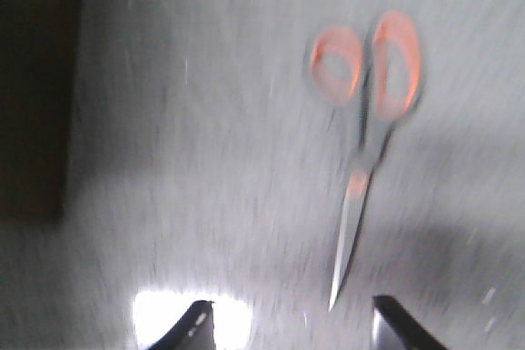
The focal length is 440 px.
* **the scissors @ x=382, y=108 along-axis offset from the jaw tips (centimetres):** 20
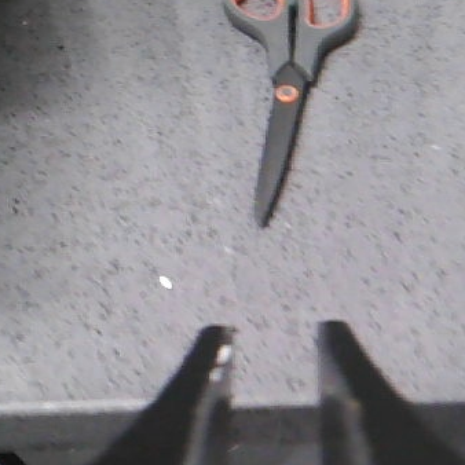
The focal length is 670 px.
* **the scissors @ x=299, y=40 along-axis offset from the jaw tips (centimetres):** 28
